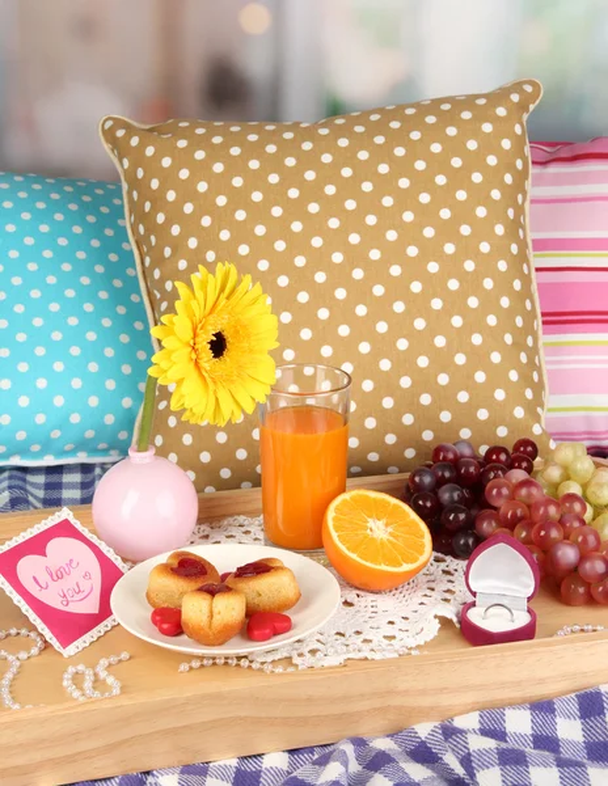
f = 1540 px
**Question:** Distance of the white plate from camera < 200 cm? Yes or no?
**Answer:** yes

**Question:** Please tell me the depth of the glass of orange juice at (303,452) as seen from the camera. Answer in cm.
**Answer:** around 115.2 cm

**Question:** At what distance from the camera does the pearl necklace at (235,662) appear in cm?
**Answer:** around 102.9 cm

